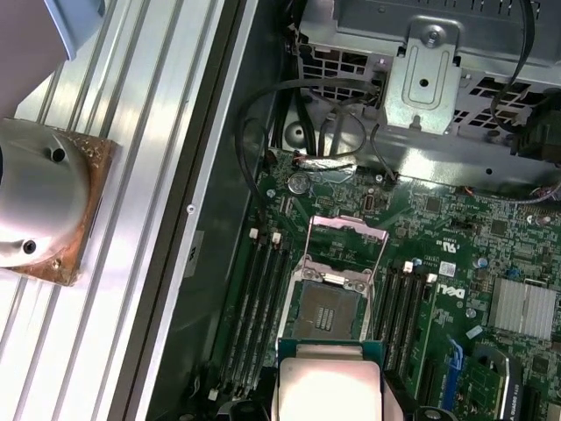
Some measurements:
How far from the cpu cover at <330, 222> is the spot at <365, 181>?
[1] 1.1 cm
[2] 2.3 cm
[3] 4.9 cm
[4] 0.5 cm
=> [3] 4.9 cm
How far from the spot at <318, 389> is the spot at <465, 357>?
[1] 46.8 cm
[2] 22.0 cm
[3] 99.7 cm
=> [2] 22.0 cm
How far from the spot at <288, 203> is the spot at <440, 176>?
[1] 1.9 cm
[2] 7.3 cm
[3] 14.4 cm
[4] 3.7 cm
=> [3] 14.4 cm
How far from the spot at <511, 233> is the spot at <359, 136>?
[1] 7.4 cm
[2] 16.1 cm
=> [2] 16.1 cm
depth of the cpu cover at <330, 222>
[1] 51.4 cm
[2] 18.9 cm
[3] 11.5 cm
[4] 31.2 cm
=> [4] 31.2 cm
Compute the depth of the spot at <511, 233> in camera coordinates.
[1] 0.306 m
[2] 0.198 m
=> [1] 0.306 m
